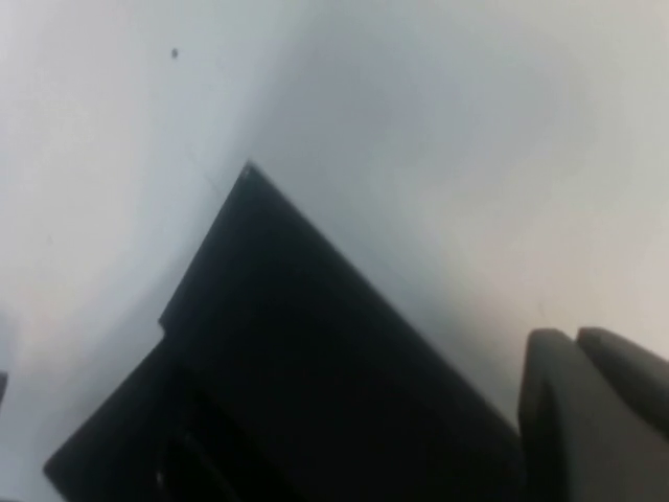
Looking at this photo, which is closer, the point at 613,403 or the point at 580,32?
the point at 613,403

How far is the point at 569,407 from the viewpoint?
8.9 centimetres

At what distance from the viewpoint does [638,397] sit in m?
0.09

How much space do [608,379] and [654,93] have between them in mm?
106

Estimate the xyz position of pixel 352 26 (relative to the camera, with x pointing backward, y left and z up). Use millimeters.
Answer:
(-195, -6, 73)

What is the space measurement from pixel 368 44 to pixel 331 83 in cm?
1.6

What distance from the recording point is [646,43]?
170mm

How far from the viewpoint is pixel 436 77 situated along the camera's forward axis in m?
0.19

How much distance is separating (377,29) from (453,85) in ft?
0.10

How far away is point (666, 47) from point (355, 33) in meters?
0.09

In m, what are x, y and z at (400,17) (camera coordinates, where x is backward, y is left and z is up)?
(-0.190, -0.020, 0.074)

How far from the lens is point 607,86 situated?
17.4cm

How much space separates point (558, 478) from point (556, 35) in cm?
14.1

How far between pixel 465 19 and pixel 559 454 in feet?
0.46

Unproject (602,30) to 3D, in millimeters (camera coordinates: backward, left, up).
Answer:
(-174, -73, 63)

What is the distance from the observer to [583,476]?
0.07m

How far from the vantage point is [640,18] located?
17.0 centimetres

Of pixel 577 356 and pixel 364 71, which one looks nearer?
pixel 577 356

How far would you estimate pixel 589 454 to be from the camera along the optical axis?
78mm

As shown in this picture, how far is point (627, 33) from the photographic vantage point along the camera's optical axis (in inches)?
6.76
